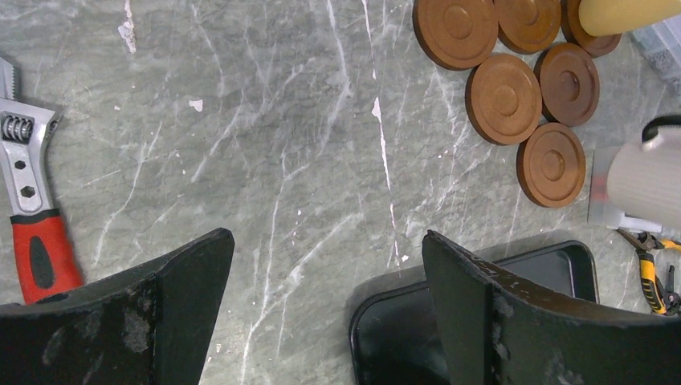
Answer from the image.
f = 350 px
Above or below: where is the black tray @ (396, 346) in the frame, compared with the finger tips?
below

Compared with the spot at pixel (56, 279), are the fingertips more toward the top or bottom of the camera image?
top

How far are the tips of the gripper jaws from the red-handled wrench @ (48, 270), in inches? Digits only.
9.7

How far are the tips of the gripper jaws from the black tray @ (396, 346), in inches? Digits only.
11.0

